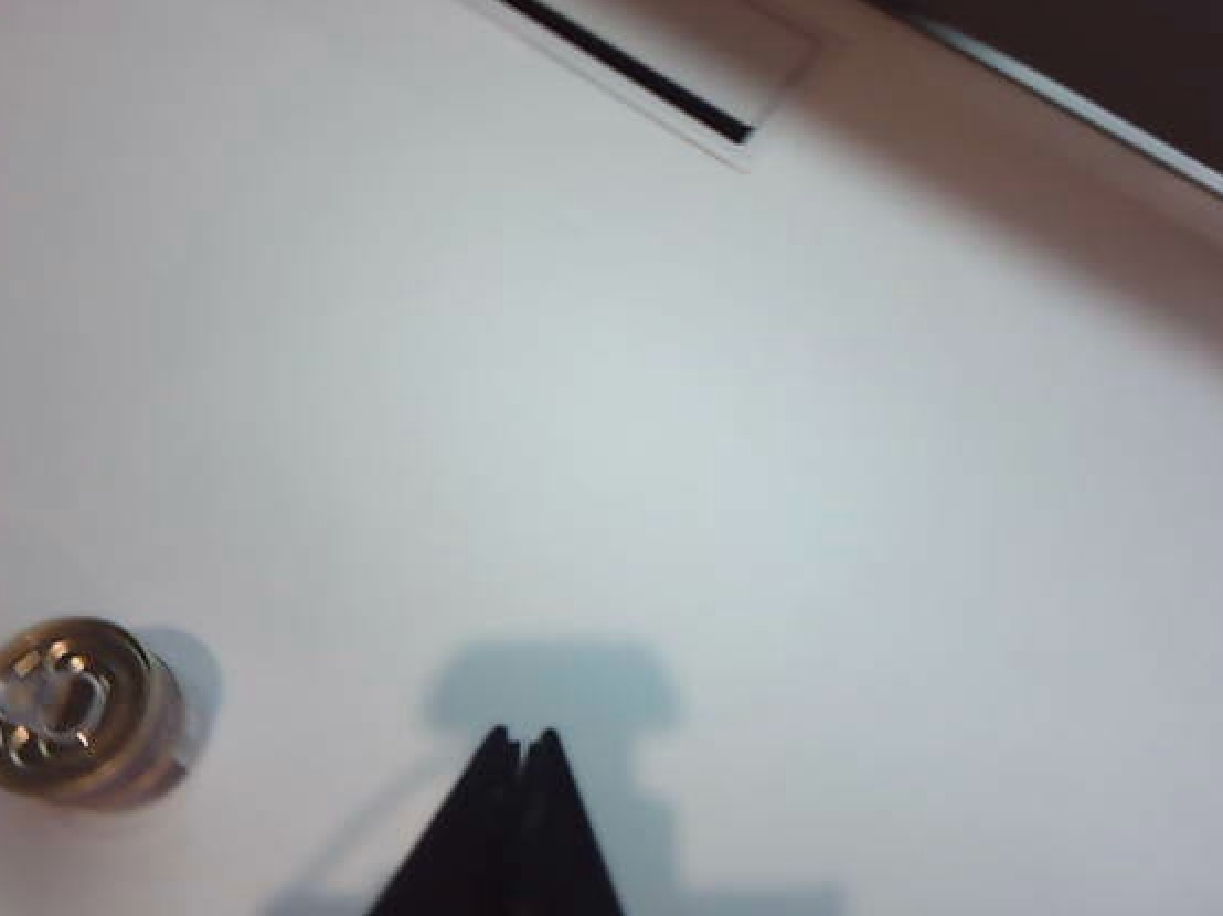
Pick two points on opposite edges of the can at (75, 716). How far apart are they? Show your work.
Real size ≈ 5.9 cm
Opposite edges: (75, 619), (75, 804)
Apparent size = 804 - 619 = 185 px
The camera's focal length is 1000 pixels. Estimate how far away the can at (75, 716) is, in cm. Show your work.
Distance from the camera = focal length * real size / apparent size = 1000 * 5.9 / 185 = 31.9 cm
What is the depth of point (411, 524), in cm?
42.2
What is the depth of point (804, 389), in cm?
47.5
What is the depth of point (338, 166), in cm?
49.7
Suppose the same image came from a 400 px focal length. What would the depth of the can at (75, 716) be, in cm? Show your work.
Distance from the camera = focal length * real size / apparent size = 400 * 5.9 / 185 = 12.8 cm
